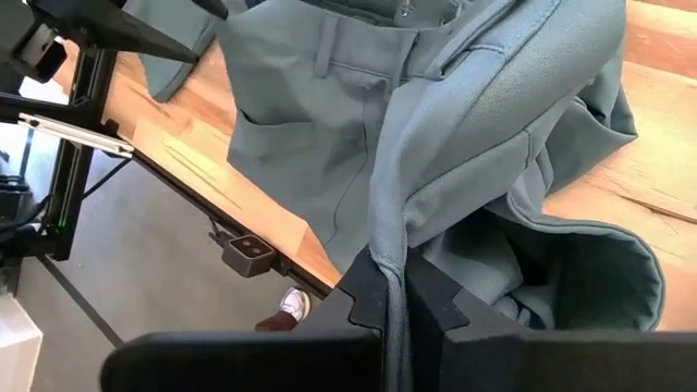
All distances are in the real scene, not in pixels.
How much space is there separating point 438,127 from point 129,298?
2.17 meters

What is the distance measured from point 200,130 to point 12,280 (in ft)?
9.88

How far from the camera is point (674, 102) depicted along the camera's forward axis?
0.27 meters

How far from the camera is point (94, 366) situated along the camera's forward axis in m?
2.01

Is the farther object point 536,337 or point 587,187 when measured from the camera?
point 587,187

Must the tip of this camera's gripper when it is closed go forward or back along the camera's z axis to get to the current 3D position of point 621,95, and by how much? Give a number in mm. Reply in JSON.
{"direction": "forward", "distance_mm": 164}

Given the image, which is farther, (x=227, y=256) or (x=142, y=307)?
(x=142, y=307)

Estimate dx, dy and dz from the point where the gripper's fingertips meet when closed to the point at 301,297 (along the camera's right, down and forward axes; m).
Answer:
(-0.212, 0.359, 1.214)

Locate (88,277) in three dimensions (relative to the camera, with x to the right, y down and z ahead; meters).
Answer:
(-1.534, 0.461, 2.010)

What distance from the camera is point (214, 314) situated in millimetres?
1537

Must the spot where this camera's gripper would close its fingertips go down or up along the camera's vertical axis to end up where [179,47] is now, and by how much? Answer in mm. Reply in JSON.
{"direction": "up", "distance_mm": 128}

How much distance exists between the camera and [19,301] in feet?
8.03

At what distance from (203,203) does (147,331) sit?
5.398 feet

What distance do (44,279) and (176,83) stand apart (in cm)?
259.0

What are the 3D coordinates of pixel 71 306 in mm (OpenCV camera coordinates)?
(-1718, 662, 2112)

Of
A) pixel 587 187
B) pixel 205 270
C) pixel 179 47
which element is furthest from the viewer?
pixel 205 270

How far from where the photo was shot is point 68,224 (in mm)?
662

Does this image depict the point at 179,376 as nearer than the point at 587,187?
Yes

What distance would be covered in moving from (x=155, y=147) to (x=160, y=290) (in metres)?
1.41

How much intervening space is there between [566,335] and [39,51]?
0.34m

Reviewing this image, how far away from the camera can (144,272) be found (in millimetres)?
1762

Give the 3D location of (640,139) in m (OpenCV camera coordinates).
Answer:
(0.229, -0.046, 0.280)

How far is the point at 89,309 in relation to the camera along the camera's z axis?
2014mm

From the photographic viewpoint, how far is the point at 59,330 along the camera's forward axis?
2.19 metres

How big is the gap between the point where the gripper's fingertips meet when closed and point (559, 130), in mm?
239

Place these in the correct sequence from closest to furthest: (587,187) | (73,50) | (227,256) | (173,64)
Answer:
(587,187) → (227,256) → (173,64) → (73,50)

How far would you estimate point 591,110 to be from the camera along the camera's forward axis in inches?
10.81
